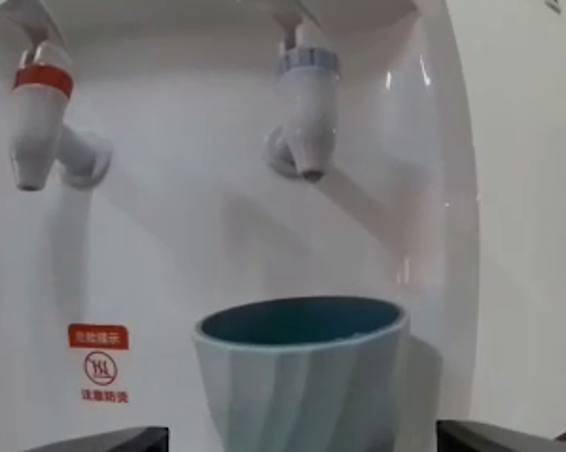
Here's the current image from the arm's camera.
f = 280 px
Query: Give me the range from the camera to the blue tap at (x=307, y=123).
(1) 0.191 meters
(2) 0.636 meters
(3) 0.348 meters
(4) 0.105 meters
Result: 4
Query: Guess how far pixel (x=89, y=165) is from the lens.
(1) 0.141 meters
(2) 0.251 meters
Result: 1
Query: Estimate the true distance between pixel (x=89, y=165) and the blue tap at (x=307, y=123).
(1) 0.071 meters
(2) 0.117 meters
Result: 2
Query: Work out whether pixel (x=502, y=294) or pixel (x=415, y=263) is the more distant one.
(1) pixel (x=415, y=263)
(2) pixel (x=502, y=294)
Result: 2
